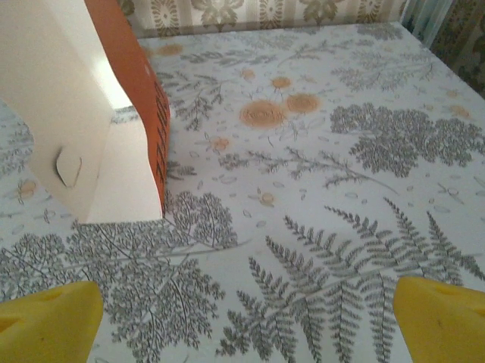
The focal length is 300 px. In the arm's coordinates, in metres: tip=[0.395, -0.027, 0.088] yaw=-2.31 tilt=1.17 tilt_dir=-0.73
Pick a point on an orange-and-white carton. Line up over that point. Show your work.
Orange-and-white carton: pixel (45, 98)
Where the gripper would land: (250, 348)
Offset right in the image ≈ -0.124 m
Offset up in the image ≈ 0.126 m
Image right, in the arm's axes = (cos(yaw), sin(yaw)) = (cos(-2.31), sin(-2.31)) = (-0.674, -0.739)
Image up, in the arm's axes = (-sin(yaw), cos(yaw)) = (0.739, -0.674)
Move = offset right × image right + offset up × image up = -0.124 × (-0.674, -0.739) + 0.126 × (0.739, -0.674) = (0.177, 0.007) m
Target = tip + move = (0.395, -0.027) + (0.177, 0.007) = (0.572, -0.020) m
Distance to move = √(0.177² + 0.007²) = 0.177 m
Lined up already (within 0.02 m)? 0.177 ≥ 0.02, so no
